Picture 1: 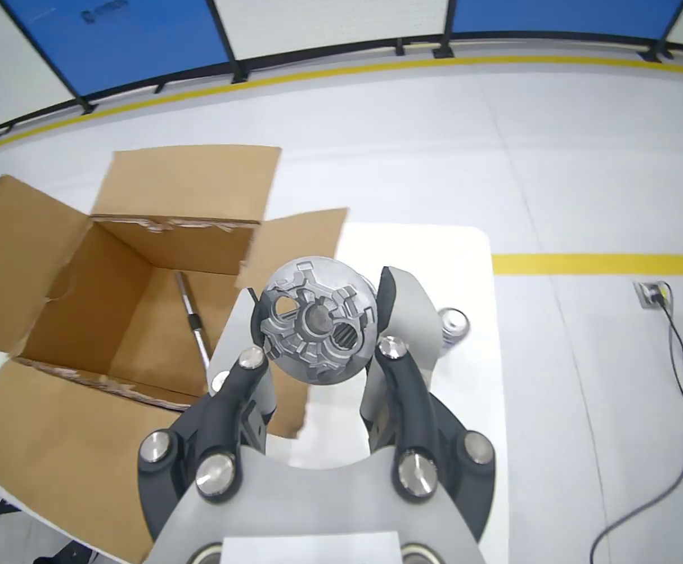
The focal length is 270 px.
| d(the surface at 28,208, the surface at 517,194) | 157 centimeters |
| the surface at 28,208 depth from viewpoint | 34 centimeters |
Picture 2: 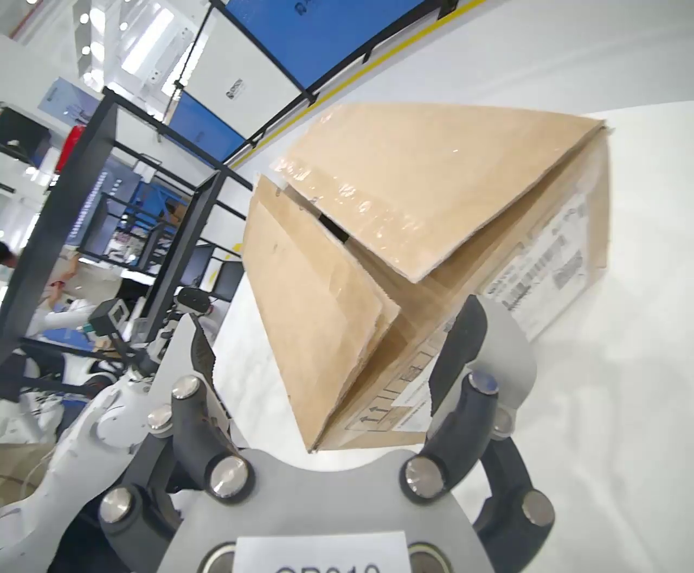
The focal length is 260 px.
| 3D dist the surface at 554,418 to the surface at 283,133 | 333 centimeters |
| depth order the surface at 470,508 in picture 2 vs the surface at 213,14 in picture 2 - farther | The surface at 213,14 in picture 2 |
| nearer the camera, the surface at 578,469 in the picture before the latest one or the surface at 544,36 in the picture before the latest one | The surface at 578,469 in the picture before the latest one |
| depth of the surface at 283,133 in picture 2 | 286 centimeters |
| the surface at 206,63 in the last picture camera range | 234 centimeters |
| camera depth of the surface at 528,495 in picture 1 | 75 centimeters |
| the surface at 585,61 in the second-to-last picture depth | 167 centimeters |
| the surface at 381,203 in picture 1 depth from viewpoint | 130 centimeters |
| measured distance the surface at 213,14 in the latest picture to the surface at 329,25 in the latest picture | 96 centimeters |
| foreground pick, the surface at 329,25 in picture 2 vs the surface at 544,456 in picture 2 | The surface at 544,456 in picture 2 |
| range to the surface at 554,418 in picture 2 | 21 centimeters |
